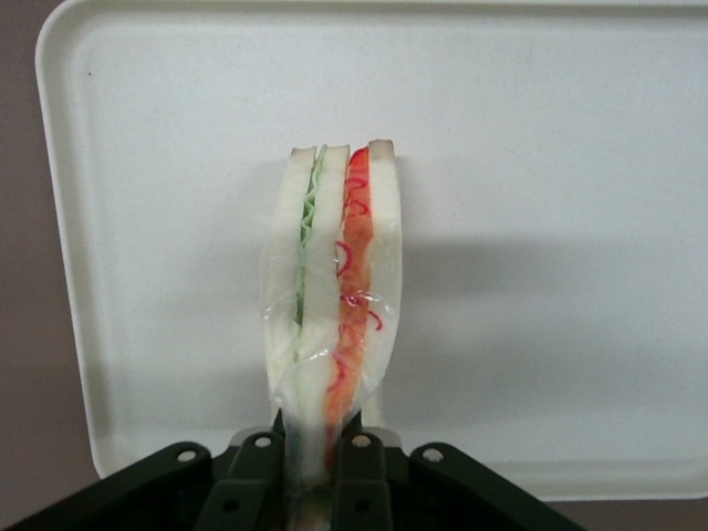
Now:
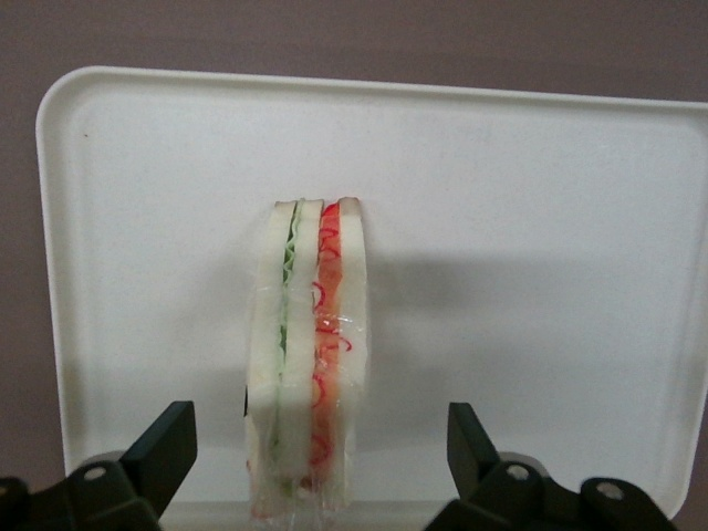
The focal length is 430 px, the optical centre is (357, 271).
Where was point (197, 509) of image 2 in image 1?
hidden
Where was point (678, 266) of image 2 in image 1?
out of view
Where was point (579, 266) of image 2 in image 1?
[632, 200]
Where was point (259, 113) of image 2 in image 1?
[274, 40]
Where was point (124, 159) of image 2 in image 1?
[132, 99]
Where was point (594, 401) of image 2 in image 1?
[649, 351]
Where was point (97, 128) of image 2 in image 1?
[101, 65]
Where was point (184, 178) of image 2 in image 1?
[196, 117]
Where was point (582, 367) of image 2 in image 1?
[636, 315]
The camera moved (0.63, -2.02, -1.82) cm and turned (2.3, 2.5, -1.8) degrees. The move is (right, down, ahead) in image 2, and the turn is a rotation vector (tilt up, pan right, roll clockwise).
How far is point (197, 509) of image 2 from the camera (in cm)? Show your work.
Same point in image 1: hidden, so can't triangulate
Depth by eye ≈ 26.1 cm
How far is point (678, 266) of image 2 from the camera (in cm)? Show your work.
Same point in image 1: out of view, so can't triangulate
Depth by eye ≈ 25.1 cm
